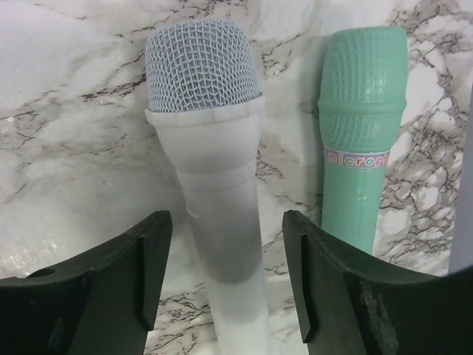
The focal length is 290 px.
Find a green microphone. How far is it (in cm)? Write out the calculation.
Pixel: (362, 148)
Edge pixels: (320, 131), (394, 142)
Apparent span = sqrt((394 - 320)^2 + (142 - 131)^2) = 75 px
Actual span ≈ 4.0 cm
Depth = focal length * actual span / apparent span = 290 * 4.0 / 75 = 15.5 cm
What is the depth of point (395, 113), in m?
0.149
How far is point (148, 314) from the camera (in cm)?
10.9
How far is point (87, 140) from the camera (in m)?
0.129
